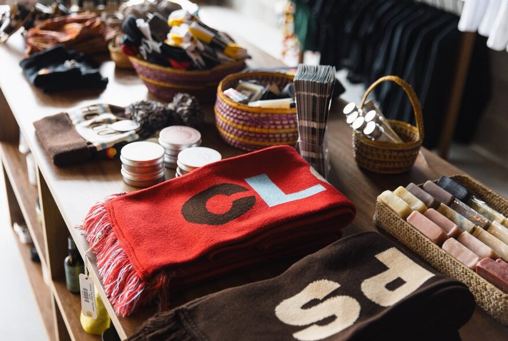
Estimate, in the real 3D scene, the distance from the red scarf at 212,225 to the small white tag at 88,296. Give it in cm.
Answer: Around 28.3 cm, point to point.
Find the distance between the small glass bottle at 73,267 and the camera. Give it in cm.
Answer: Maybe 168.8 cm.
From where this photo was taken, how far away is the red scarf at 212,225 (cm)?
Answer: It's about 132.4 cm away.
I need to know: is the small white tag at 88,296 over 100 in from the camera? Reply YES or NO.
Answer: NO.
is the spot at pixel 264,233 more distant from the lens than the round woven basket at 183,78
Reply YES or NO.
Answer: NO.
